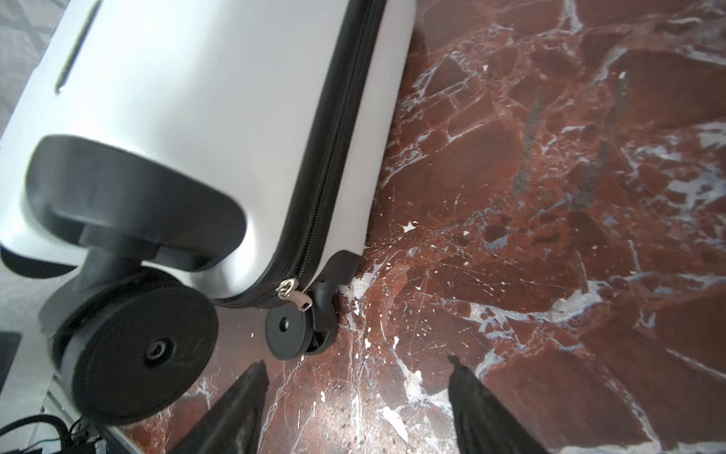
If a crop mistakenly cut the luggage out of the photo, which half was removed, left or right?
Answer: Left.
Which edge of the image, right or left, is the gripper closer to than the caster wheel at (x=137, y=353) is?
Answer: Right.
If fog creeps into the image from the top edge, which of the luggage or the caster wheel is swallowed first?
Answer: The luggage.
